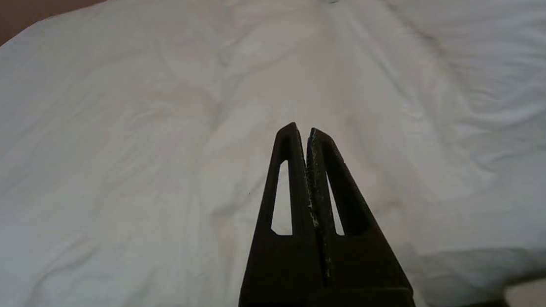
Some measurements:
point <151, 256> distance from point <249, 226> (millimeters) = 192
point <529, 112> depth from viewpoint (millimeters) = 501
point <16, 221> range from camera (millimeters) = 665
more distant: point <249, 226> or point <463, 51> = point <463, 51>
